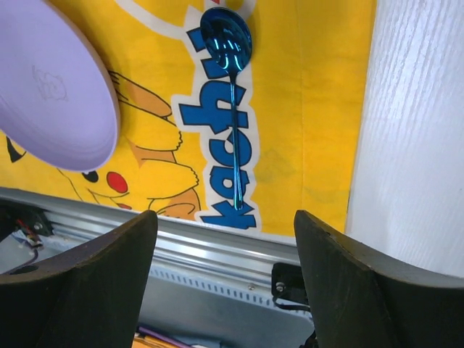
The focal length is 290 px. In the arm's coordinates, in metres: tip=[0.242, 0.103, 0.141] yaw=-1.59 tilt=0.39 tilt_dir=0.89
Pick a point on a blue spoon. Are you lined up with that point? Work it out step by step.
Blue spoon: at (233, 109)
Where the gripper would land: (272, 116)
Offset right in the image ≈ -0.035 m
Offset up in the image ≈ 0.002 m
Image right, in the arm's axes = (cos(yaw), sin(yaw)) = (cos(-1.59), sin(-1.59)) = (-0.019, -1.000)
Image up, in the arm's axes = (-sin(yaw), cos(yaw)) = (1.000, -0.019)
Move = offset right · image right + offset up · image up = -0.035 · (-0.019, -1.000) + 0.002 · (1.000, -0.019) = (0.003, 0.035) m
Goal = tip + move = (0.242, 0.103) + (0.003, 0.035) = (0.245, 0.138) m
Distance to move = √(0.003² + 0.035²) = 0.035 m
Lined up (within 0.02 m)? 0.035 ≥ 0.02, so no
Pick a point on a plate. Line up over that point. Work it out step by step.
Plate: at (54, 94)
Where the gripper would land: (272, 116)
Offset right in the image ≈ -0.243 m
Offset up in the image ≈ -0.010 m (measured parallel to the ground, though from here the point appears above the landing spot)
Image right, in the arm's axes = (cos(yaw), sin(yaw)) = (cos(-1.59), sin(-1.59)) = (-0.019, -1.000)
Image up, in the arm's axes = (-sin(yaw), cos(yaw)) = (1.000, -0.019)
Move = offset right · image right + offset up · image up = -0.243 · (-0.019, -1.000) + (-0.010) · (1.000, -0.019) = (-0.005, 0.243) m
Goal = tip + move = (0.242, 0.103) + (-0.005, 0.243) = (0.237, 0.346) m
Distance to move = √((-0.005)² + 0.243²) = 0.243 m
Lined up before the move (within 0.02 m)? 0.243 ≥ 0.02, so no
